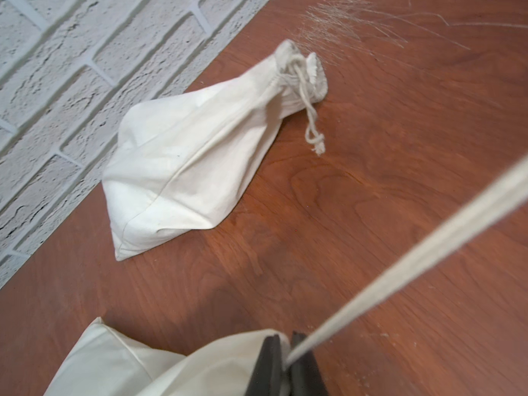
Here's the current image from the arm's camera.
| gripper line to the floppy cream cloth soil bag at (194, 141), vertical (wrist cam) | Up by 1.1 in. |
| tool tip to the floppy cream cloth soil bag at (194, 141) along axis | 6.3 in. |
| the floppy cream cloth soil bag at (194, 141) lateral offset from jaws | Left by 3.2 in. |
